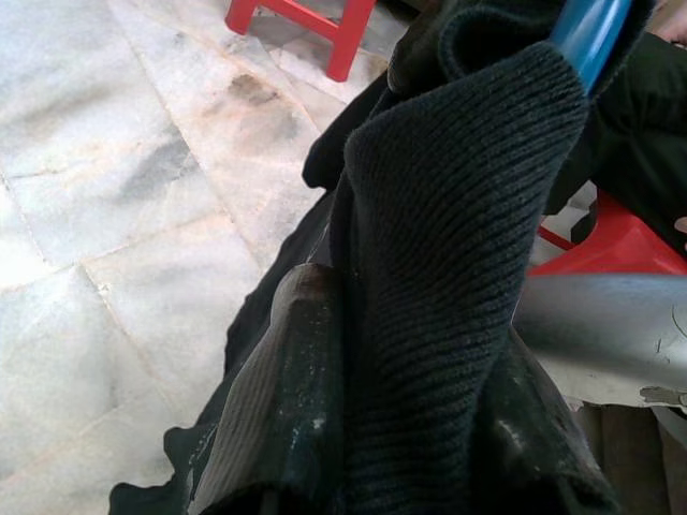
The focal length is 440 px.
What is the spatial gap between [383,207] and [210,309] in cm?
77.8

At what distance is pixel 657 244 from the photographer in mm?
688

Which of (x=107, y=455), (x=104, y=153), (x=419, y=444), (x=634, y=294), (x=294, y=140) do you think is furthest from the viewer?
(x=294, y=140)

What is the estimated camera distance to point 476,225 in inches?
2.16

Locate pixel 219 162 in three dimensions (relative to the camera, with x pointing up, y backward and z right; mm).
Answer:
(204, -922, -280)

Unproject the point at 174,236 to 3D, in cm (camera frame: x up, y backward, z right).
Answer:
(4.1, -81.4, -33.3)

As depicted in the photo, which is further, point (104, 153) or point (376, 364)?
point (104, 153)

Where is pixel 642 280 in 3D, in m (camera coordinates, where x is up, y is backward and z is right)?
(-0.015, -0.286, 0.193)

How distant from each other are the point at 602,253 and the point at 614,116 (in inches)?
9.15

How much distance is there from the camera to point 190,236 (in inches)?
32.62

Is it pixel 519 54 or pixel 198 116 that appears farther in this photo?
pixel 198 116

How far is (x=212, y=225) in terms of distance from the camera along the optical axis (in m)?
0.858

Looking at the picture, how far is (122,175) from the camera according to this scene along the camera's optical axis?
0.818 metres

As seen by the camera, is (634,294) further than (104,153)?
No

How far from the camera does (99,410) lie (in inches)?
25.78

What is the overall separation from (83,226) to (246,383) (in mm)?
830

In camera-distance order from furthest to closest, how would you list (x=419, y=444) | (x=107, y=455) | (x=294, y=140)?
(x=294, y=140)
(x=107, y=455)
(x=419, y=444)

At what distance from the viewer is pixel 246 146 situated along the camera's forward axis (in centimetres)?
97.1

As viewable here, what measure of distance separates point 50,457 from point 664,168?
0.979 metres

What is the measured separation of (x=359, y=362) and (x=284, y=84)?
1148mm

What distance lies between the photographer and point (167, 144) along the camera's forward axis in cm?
88.5

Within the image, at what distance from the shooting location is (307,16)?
1062 millimetres

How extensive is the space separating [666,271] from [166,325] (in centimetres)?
82.3
